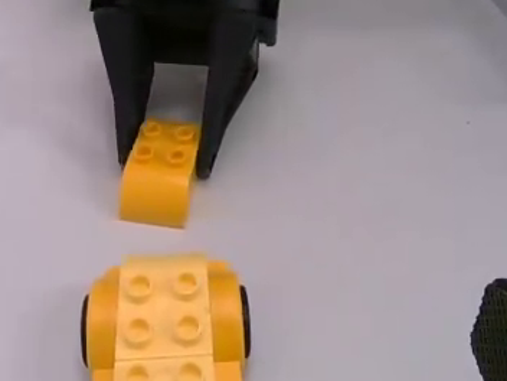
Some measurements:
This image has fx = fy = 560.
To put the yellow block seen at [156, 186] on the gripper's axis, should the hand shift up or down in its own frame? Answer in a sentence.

The gripper should go down.

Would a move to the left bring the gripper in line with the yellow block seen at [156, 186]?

Yes

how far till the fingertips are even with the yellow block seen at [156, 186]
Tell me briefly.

Looks like 5.8 inches.

